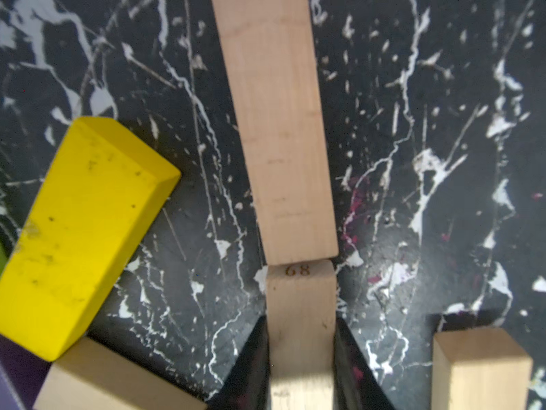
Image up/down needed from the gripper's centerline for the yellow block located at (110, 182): up
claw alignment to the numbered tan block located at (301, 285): 0.001 metres left, then 0.029 metres up
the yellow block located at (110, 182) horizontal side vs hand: left
